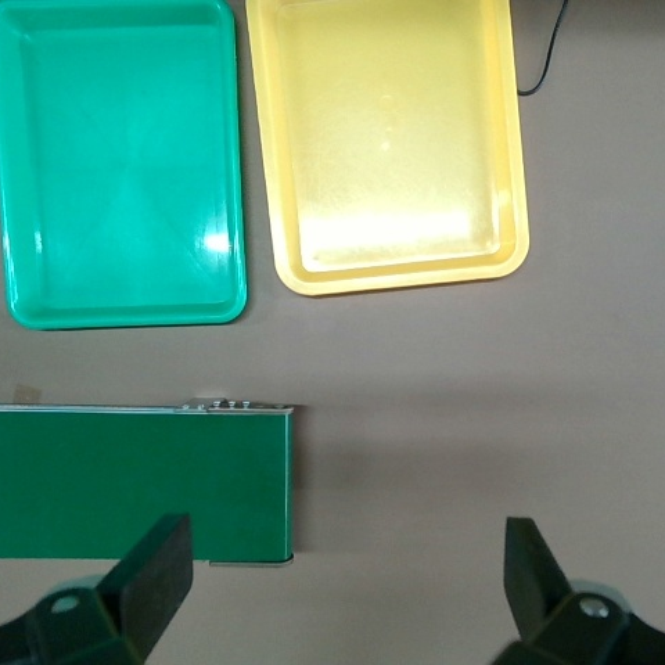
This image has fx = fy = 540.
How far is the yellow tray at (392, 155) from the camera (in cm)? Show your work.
Actual size ≈ 26.3 cm
Opposite edges: (264, 149), (519, 126)
Size in the image = √((519 − 264)² + (149 − 126)²) = 256 px
Depth = focal length × actual size / size in the image = 540 × 26.3 / 256 = 55.5 cm
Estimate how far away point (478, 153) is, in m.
0.57
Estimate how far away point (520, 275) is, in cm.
58.1
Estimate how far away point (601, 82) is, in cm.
56.8
